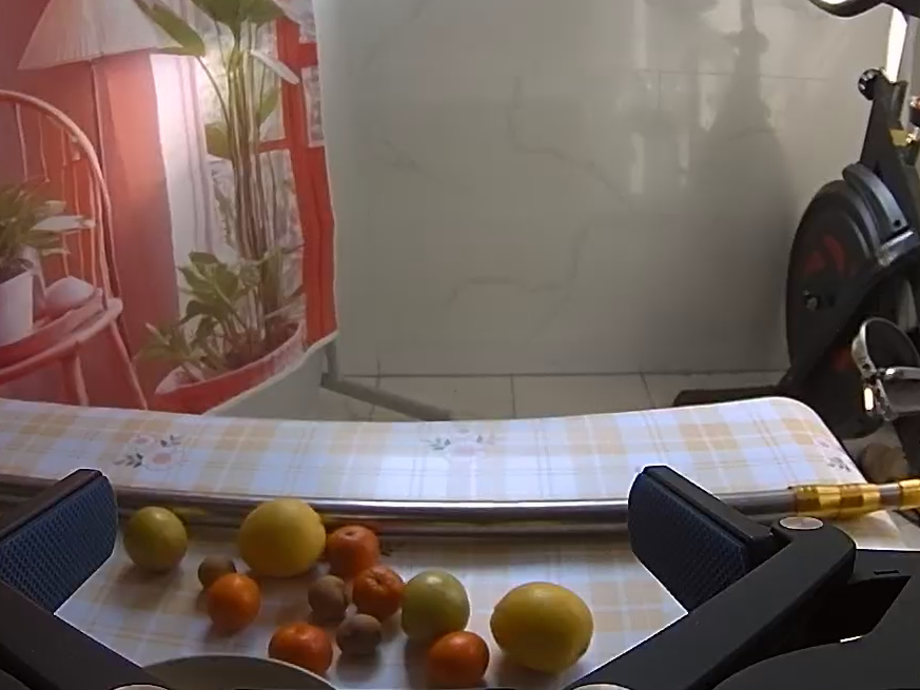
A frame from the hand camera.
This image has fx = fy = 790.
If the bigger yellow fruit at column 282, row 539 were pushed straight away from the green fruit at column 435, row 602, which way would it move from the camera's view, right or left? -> left
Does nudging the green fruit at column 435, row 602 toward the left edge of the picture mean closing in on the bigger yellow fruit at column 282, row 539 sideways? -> yes
